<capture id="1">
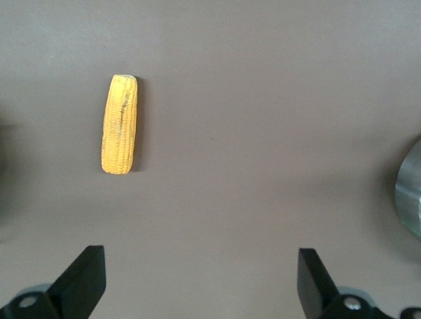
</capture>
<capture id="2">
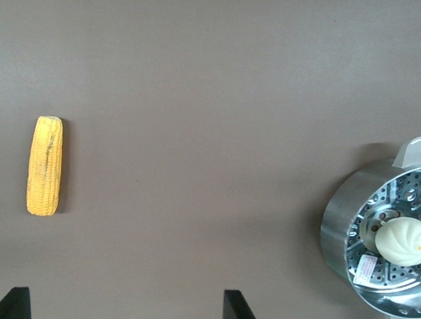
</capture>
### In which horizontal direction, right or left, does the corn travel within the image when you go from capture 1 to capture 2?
left

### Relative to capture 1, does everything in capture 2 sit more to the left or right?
left

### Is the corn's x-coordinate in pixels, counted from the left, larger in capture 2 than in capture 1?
no

